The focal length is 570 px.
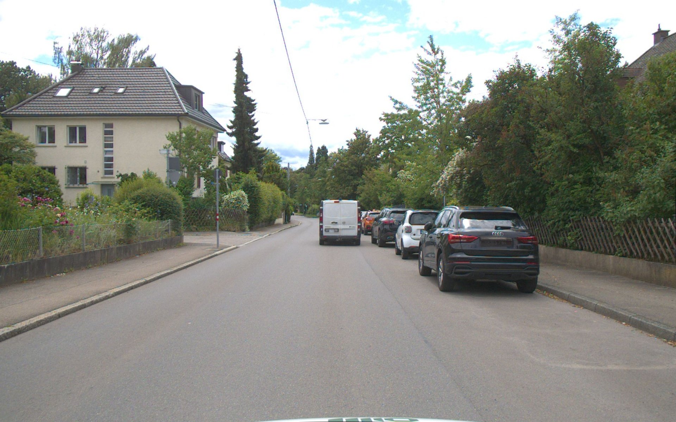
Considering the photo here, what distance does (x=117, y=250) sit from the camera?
51.1 feet

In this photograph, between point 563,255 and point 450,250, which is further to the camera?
point 563,255

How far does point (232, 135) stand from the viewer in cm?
5625

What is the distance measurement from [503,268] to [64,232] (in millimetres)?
9909

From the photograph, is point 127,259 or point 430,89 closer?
point 127,259

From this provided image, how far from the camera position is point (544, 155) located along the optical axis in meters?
14.2

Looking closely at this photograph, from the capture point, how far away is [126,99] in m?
39.8

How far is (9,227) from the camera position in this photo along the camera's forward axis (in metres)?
11.3

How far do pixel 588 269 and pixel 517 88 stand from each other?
19.1 feet

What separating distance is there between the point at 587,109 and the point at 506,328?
26.2ft

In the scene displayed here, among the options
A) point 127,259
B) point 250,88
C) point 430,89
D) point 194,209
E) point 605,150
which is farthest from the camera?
point 250,88

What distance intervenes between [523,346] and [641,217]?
6.35 m

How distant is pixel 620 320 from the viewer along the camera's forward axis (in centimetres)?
790

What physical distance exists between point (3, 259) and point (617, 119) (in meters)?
13.5

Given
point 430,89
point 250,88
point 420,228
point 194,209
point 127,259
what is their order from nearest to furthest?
point 127,259 → point 420,228 → point 430,89 → point 194,209 → point 250,88

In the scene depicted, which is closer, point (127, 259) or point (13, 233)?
point (13, 233)

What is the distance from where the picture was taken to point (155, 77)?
41920 millimetres

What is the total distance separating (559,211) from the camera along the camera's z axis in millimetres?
15213

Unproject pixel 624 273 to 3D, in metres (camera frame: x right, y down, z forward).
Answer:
(5.84, 1.30, 11.83)

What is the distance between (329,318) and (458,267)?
3.40m

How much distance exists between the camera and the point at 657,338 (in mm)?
6861

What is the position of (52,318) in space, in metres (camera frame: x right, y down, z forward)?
(-4.04, 1.46, 7.90)

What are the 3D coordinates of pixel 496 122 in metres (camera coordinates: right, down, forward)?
(4.90, -2.59, 18.23)
